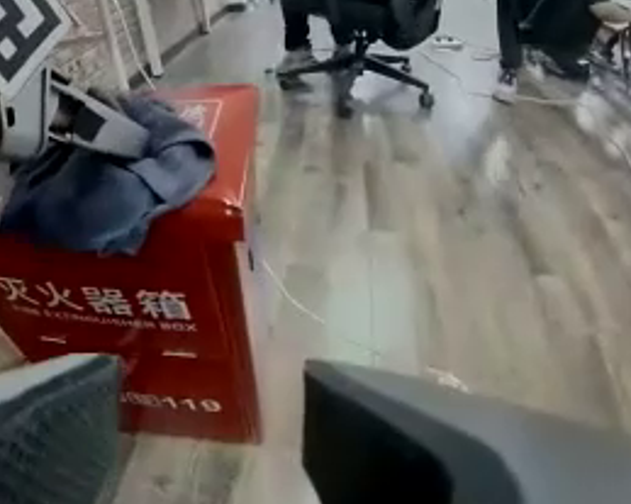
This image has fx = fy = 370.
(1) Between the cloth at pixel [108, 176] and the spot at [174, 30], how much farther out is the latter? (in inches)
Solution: 76.5 inches
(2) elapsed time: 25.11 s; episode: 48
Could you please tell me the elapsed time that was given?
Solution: 25.11 s
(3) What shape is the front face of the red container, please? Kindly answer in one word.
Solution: Rectangular
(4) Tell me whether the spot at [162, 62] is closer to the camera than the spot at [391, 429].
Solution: no
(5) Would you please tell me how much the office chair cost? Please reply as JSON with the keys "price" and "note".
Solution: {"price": null, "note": "The price of the chair can't be told from the photo."}
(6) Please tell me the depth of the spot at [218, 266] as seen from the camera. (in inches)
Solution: 11.2 inches
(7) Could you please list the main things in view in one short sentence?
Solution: There is a red fire extinguisher box, a blue cloth, a gripper, a wheeled office chair, people's legs and a wood-look floor.
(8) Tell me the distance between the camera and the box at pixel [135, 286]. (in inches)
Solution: 11.7 inches
